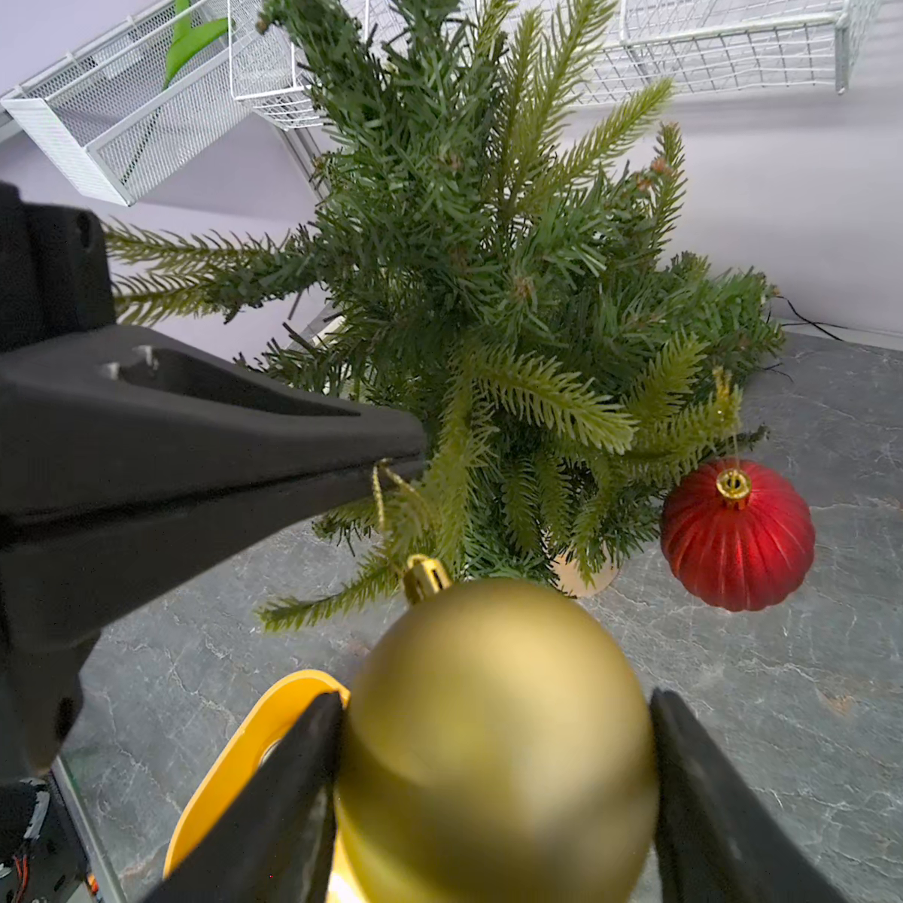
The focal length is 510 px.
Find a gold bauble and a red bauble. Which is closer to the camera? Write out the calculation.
Gold bauble: at (496, 773), depth: about 7.0 cm
Red bauble: at (737, 531), depth: about 18.3 cm
Comparison: 7.0 < 18.3
Closer to the camera: gold bauble
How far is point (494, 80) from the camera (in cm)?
20.6
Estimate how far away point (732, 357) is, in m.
0.218
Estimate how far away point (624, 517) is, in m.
0.220
